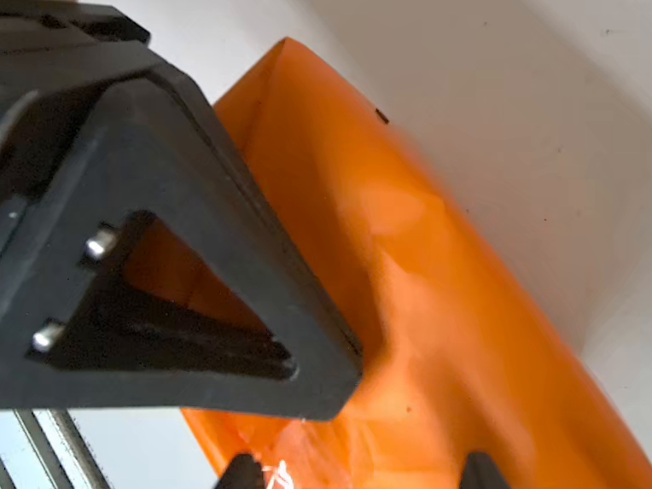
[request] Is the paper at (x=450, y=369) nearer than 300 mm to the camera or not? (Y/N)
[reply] Y
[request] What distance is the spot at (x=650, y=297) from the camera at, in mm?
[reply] Its depth is about 234 mm.
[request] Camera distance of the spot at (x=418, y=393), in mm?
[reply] The depth is 132 mm.
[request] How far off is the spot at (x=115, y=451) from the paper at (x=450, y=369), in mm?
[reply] 240 mm
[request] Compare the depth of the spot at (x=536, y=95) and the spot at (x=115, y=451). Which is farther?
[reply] It would be the spot at (x=115, y=451).
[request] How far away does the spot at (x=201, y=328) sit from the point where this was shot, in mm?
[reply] 138 mm.
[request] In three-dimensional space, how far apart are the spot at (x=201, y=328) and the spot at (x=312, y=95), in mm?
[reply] That's roughly 59 mm.
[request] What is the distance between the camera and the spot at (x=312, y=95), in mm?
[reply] It's about 142 mm away.
